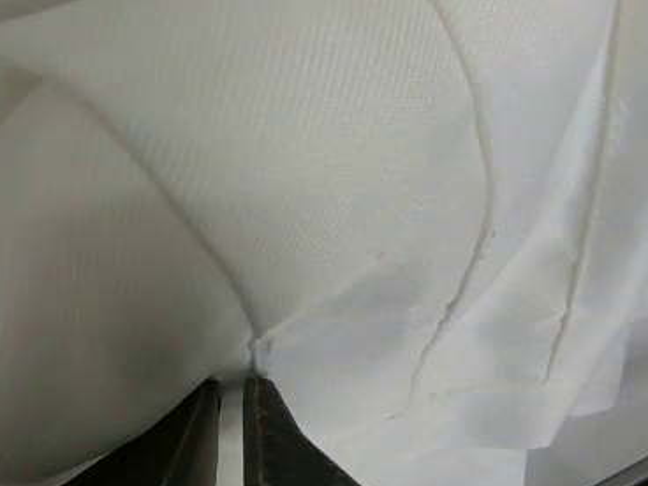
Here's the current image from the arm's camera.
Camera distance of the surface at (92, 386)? 11.5 centimetres.
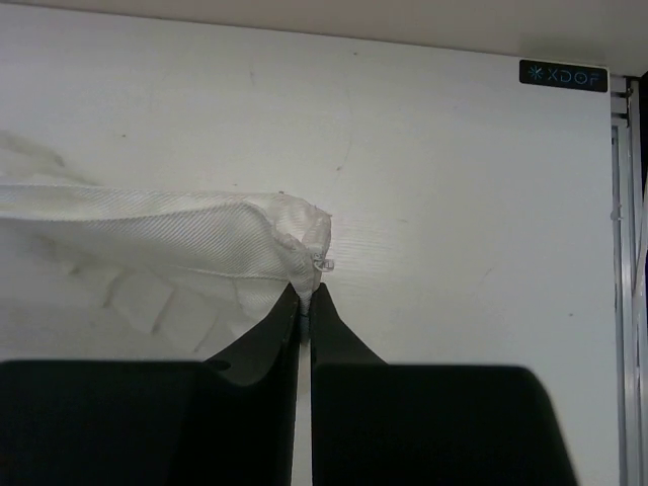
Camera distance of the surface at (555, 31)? 46.6 centimetres.
